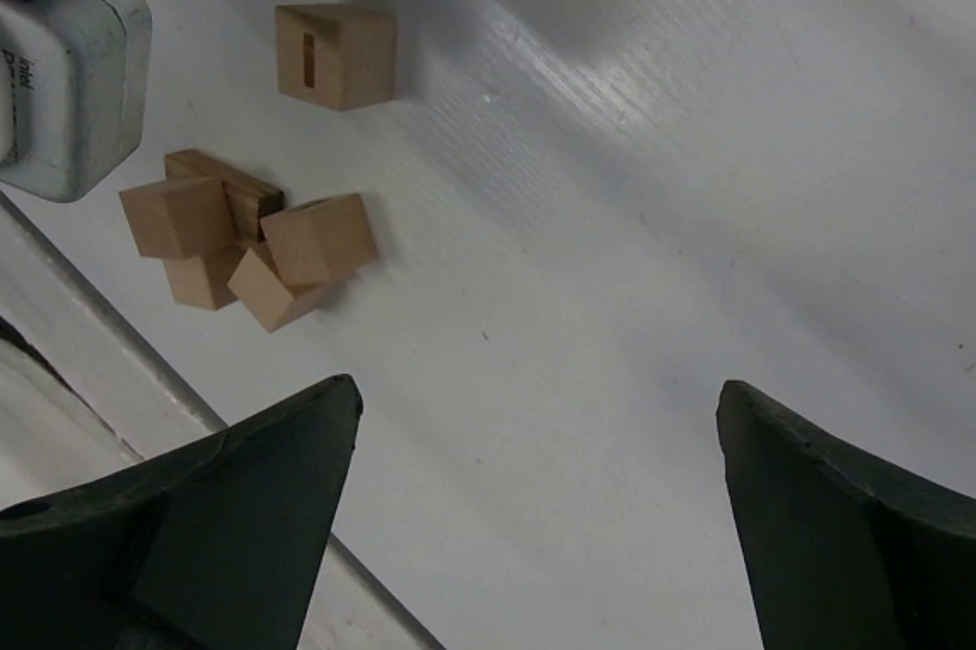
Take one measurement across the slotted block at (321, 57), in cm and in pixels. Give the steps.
Actual size ~ 4.1 cm
Opposite edges: (277, 57), (395, 57)
Size in the image = 395 - 277 = 118 px
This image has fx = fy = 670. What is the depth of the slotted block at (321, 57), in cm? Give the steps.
Depth = focal length * actual size / size in the image = 670 * 4.1 / 118 = 23.3 cm
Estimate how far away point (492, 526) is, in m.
0.33
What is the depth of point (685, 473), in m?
0.27
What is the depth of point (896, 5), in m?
0.18
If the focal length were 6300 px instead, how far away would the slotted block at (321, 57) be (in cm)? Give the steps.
Depth = focal length * actual size / size in the image = 6300 * 4.1 / 118 = 218.9 cm
